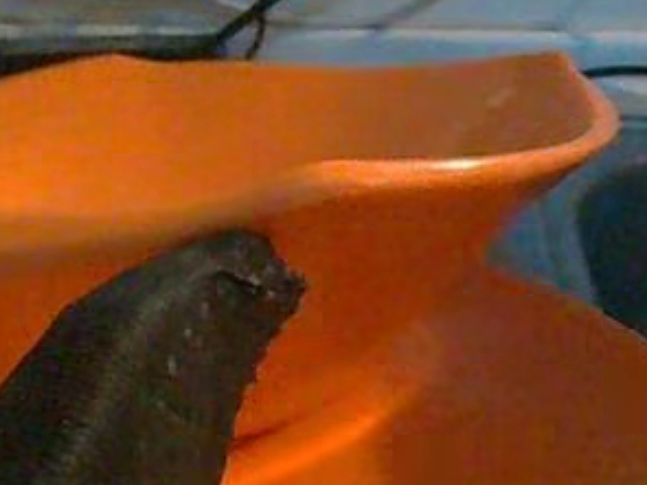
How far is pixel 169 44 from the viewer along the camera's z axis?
0.489 m

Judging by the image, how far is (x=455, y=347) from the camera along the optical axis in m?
0.211

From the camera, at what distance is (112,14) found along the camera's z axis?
0.525 meters

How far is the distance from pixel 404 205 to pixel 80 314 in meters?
0.046

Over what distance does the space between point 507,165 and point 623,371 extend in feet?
0.240

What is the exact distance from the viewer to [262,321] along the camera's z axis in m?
0.102

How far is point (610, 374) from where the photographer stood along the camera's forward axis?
173 millimetres

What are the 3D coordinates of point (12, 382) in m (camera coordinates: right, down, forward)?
(-0.024, 0.011, 0.075)

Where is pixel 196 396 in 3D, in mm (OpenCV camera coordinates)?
(-11, 14, 85)

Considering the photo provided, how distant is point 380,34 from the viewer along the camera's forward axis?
20.19 inches

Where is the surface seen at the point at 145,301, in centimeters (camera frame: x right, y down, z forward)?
(-1.5, 0.5, 8.2)

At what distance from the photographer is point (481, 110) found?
0.740ft

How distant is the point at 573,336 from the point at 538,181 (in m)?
0.076

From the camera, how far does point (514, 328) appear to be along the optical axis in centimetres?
20.6

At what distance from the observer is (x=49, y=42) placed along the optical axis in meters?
0.513

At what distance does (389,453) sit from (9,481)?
0.430 ft
